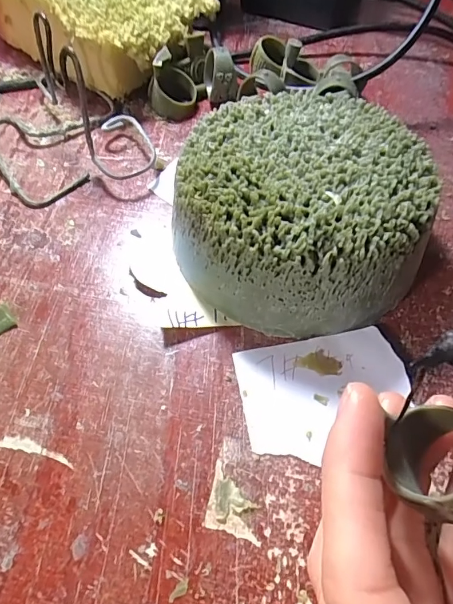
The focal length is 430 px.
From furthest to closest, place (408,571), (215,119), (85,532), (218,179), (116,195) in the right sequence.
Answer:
(116,195)
(215,119)
(218,179)
(85,532)
(408,571)

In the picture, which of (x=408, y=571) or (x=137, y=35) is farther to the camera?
(x=137, y=35)

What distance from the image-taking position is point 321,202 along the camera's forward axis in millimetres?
149

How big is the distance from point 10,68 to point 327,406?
0.943 feet

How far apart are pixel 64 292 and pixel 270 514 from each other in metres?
0.120

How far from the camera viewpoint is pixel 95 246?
19.7 cm

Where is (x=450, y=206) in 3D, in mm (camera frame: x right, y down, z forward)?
(112, -48, 213)

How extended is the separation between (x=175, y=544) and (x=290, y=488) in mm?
40

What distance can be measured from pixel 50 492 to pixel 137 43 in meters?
0.221

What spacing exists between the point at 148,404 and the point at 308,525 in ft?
0.221

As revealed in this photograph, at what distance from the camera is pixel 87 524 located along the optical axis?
0.134 meters

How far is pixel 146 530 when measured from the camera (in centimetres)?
13.3

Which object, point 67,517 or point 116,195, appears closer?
point 67,517

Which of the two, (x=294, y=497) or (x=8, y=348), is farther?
(x=8, y=348)

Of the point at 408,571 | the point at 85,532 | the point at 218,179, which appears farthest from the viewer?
the point at 218,179

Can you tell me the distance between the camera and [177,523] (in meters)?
0.134

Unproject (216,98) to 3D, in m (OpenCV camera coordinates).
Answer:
(-0.006, -0.121, 0.254)

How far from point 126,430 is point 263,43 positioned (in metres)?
0.246

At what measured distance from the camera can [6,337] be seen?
0.171m

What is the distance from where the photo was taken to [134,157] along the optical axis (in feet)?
0.762

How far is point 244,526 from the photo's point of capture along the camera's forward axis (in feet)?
0.439

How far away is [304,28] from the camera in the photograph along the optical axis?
311 mm

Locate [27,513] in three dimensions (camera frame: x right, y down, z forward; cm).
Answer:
(-6.4, 6.8, 13.5)
